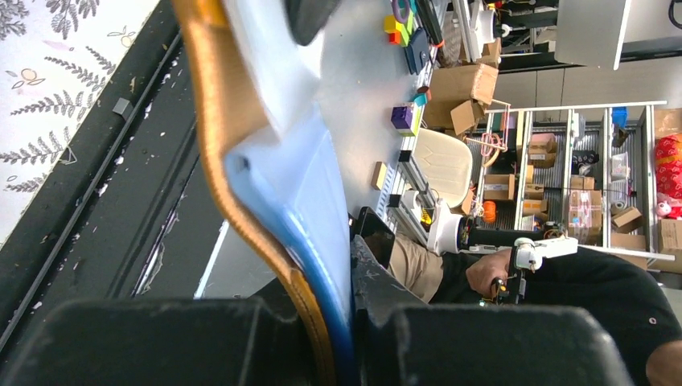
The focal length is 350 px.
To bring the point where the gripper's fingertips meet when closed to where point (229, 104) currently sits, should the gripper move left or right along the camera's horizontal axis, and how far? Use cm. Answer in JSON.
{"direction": "left", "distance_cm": 1.7}

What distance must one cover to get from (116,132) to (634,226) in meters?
4.339

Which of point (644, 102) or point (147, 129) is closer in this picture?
point (147, 129)

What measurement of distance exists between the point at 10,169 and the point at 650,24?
4.771 m

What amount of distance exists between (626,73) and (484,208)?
2.109 metres

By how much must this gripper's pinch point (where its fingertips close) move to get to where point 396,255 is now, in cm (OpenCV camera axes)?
(12.9, 12.1, 67.4)

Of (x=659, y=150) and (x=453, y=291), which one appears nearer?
(x=453, y=291)

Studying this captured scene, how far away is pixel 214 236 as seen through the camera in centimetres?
35.2

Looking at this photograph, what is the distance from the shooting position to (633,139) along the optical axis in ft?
11.798

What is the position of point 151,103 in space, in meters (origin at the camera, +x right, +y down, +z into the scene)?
(-0.163, -0.080, 0.292)

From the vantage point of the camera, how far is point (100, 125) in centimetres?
26.2

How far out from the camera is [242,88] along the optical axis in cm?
6.1

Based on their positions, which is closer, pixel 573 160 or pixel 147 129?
pixel 147 129

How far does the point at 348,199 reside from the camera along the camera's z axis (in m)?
0.589

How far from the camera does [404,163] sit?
77.9cm

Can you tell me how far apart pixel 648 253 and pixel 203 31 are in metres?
4.224

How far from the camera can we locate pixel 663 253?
3.112 m

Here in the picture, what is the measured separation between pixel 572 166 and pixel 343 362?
4468 millimetres

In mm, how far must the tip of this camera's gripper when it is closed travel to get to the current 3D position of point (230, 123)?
96

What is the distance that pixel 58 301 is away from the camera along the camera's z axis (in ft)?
0.797

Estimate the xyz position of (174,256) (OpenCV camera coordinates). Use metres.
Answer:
(-0.154, 0.054, 0.314)

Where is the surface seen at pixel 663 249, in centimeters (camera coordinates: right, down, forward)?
(293.3, 48.4, 312.4)

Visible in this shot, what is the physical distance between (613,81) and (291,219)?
4.905 metres

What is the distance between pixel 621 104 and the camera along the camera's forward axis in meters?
3.653

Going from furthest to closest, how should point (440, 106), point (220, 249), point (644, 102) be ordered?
point (644, 102) → point (440, 106) → point (220, 249)

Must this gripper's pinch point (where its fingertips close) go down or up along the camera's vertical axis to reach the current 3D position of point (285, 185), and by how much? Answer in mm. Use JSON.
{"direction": "up", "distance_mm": 21}

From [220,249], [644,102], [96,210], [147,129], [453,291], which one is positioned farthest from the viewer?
[644,102]
